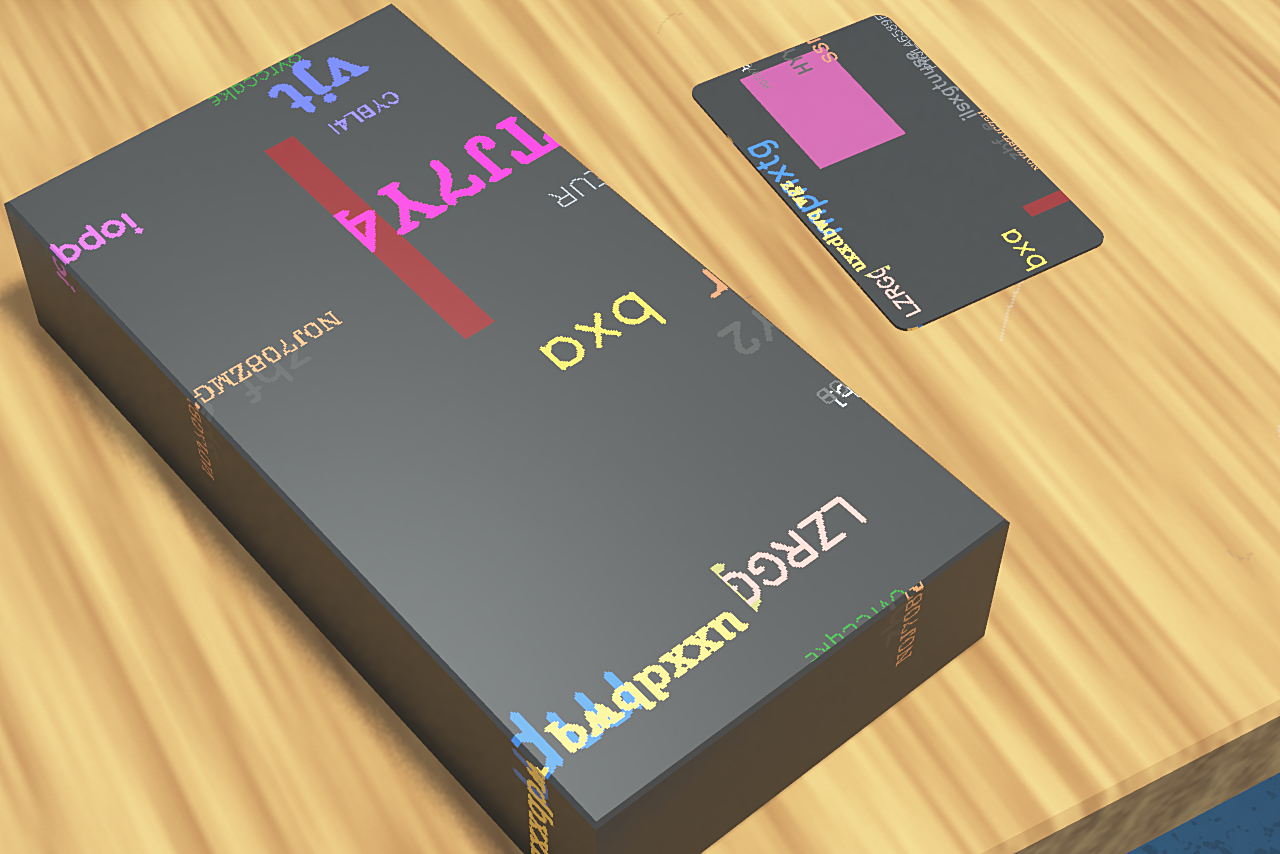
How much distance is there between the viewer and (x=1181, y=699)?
0.407m

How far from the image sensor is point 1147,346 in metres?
0.462

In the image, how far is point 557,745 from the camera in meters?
0.357

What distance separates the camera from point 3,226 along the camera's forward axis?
480mm

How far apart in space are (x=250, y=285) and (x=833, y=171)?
139 millimetres

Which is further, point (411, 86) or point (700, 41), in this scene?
point (700, 41)

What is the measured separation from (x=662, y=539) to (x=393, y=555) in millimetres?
46

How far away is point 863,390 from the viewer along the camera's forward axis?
0.453m

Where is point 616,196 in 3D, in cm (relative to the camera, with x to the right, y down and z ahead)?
(-0.5, -4.5, 43.6)

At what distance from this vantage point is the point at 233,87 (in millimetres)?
455

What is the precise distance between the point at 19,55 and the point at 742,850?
260mm

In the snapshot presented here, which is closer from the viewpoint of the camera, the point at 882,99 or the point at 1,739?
the point at 1,739

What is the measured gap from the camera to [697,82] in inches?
20.14

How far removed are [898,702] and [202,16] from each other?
0.240 metres

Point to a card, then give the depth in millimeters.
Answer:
[896, 171], 492 millimeters

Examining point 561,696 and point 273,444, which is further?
point 273,444

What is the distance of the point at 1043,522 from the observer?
1.418 feet

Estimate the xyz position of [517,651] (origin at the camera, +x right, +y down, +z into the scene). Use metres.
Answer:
(-0.020, 0.037, 0.369)
